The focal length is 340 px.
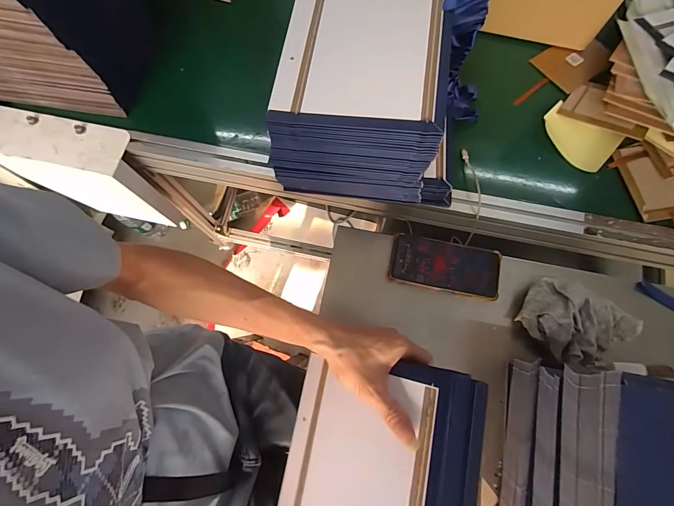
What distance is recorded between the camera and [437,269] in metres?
0.521

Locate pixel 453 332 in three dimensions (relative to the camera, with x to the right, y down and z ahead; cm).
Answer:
(18.2, 12.4, 52.4)

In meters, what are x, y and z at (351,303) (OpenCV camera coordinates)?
(0.023, 0.082, 0.544)

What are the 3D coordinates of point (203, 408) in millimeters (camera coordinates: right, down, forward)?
(-178, 207, 450)

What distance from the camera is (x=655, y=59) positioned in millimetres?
560

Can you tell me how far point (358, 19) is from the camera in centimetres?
59.8

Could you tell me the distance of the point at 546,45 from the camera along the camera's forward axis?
26.27 inches

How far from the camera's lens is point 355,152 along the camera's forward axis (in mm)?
430

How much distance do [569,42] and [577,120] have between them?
0.168 metres

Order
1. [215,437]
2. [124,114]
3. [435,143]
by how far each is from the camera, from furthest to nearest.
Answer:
[124,114] → [215,437] → [435,143]

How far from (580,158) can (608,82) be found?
0.534ft

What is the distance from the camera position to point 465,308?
0.521 meters

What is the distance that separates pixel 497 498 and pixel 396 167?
461mm

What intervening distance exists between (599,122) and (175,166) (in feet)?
2.576

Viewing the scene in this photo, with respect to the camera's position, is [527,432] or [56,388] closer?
[56,388]

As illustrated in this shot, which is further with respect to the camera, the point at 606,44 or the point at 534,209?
the point at 606,44

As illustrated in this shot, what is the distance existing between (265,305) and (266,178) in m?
0.319

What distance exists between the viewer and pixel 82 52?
52.8 centimetres

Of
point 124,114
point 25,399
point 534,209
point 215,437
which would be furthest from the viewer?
point 124,114

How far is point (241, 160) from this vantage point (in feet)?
2.016

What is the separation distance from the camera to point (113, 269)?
0.342 meters

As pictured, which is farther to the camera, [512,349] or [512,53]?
[512,53]

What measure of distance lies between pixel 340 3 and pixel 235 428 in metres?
0.710
